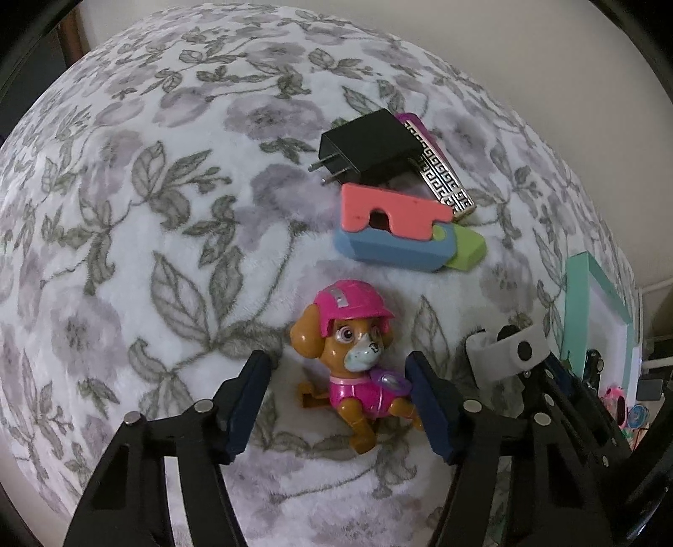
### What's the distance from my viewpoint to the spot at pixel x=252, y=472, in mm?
That's 105 mm.

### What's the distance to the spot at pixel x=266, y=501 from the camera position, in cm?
It's 10.2 cm away.

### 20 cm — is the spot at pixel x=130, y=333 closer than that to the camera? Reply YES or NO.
YES

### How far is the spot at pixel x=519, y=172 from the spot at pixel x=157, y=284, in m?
Looks like 0.321 m.

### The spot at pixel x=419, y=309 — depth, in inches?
5.6 in or so.

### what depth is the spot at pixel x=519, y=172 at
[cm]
19.8 cm.

